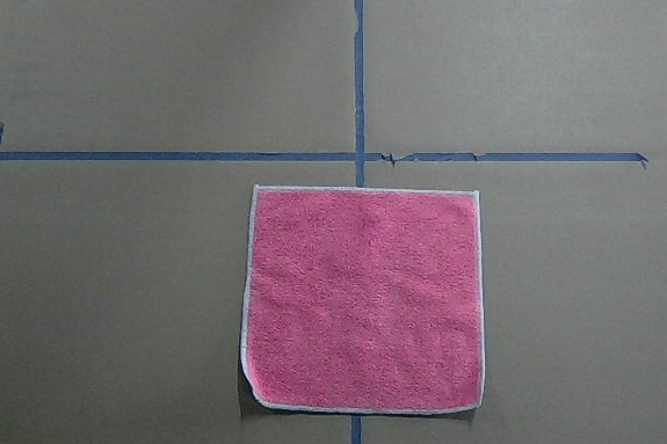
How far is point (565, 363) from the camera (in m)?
0.82
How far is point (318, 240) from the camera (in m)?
0.86
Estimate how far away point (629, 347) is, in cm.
82.3
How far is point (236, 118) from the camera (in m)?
0.91
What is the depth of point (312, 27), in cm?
95.9
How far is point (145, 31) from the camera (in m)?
0.95
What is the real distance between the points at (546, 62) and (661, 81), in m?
0.13
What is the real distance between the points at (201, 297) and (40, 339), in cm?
16.6
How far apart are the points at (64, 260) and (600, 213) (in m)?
0.57
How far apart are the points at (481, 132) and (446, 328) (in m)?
0.23
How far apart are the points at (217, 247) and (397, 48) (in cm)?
31.5
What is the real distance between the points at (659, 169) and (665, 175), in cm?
0.9
